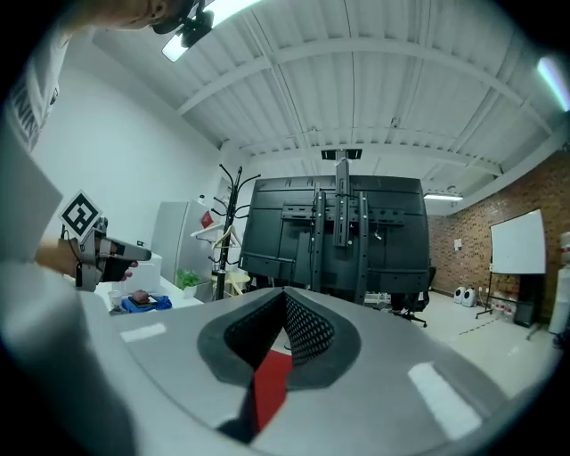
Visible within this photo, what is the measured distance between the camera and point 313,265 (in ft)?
1.977

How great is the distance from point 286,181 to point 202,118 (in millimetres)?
1938

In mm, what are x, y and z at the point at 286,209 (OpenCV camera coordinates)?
(-2, -74, 772)

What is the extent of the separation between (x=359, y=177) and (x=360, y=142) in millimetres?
1582

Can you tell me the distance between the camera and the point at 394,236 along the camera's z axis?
61.2 cm

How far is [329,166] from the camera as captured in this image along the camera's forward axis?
8.312ft

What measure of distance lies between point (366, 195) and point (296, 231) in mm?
434

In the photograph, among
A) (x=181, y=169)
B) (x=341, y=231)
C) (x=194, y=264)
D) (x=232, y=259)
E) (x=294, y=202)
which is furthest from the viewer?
(x=232, y=259)

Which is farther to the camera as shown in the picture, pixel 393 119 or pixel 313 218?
pixel 393 119

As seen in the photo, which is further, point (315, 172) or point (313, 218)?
point (315, 172)

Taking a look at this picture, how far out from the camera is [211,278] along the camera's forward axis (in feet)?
4.708

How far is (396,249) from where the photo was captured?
597 millimetres

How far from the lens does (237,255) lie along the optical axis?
2.285 meters

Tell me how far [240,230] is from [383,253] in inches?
96.61

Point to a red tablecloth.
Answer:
[270,386]

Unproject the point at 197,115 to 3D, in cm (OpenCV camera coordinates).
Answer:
(-134.7, -161.5, 148.2)

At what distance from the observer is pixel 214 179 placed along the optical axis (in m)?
1.918

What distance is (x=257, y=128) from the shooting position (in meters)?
1.819
